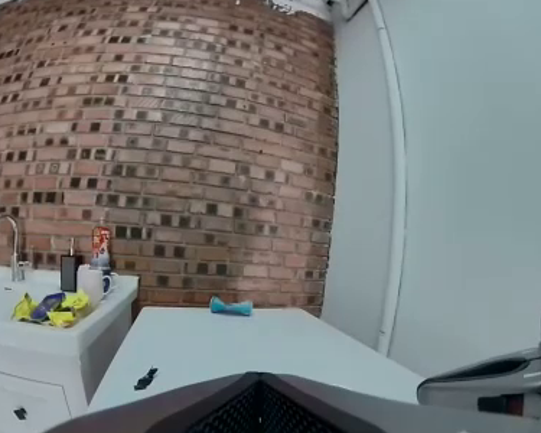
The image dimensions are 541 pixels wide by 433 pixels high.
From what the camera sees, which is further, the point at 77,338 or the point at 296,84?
the point at 296,84

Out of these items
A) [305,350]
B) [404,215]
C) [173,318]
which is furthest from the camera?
[404,215]

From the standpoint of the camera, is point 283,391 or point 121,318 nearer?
point 283,391

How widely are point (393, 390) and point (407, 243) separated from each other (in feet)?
1.544

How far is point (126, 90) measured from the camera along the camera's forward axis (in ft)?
2.566

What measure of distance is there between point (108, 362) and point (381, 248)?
931 millimetres

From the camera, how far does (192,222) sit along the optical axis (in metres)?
0.820

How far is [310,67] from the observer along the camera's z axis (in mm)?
1098

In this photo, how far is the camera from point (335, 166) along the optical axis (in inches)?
42.18

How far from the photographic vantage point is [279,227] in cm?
93.9

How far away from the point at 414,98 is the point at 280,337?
89.3cm

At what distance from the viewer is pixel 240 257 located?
34.17 inches

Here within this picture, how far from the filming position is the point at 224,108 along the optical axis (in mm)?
913

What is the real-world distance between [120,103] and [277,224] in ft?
2.749

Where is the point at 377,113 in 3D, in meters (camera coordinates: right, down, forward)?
(0.430, -0.433, 0.842)

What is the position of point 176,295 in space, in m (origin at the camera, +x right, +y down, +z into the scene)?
(-0.369, 0.298, 0.765)

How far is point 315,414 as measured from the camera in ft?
0.184

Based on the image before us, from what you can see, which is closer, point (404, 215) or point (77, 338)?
point (77, 338)

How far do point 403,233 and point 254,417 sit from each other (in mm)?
716

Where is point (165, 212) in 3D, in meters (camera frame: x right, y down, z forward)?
(-0.400, -0.025, 0.788)

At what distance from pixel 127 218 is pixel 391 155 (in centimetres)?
99.5

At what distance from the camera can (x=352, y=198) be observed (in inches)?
36.49

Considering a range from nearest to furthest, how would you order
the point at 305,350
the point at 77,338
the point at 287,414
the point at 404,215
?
1. the point at 287,414
2. the point at 77,338
3. the point at 305,350
4. the point at 404,215
